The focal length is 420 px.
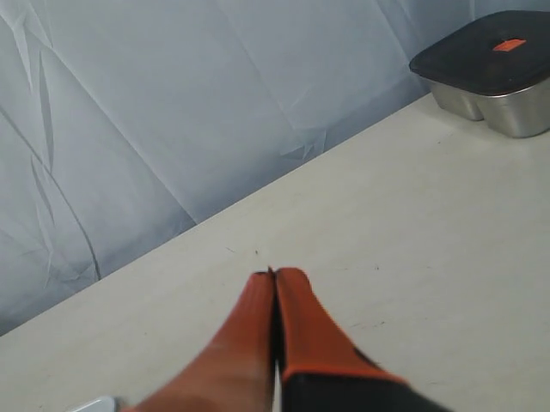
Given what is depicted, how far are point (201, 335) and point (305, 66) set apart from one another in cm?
42.0

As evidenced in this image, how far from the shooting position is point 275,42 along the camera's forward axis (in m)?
0.638

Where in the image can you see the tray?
(95, 403)

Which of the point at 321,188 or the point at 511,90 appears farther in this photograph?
the point at 321,188

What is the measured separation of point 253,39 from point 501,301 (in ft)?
1.569

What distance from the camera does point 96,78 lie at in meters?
0.633

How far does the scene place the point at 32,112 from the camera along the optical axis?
0.646m

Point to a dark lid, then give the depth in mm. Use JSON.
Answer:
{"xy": [491, 70], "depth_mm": 483}

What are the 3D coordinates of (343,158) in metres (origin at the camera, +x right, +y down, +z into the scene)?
(0.108, -0.048, 0.659)

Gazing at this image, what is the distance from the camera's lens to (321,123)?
27.85 inches

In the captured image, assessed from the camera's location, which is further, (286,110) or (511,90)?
(286,110)

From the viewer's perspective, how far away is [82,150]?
683 millimetres

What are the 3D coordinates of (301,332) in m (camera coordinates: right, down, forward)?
(0.005, 0.028, 0.083)

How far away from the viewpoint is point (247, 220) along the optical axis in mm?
647

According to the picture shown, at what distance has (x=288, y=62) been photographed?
2.146ft

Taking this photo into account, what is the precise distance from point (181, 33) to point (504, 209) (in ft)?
1.568

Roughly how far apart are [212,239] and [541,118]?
45.3 cm

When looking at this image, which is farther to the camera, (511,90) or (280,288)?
(511,90)

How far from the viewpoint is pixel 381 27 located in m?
0.647
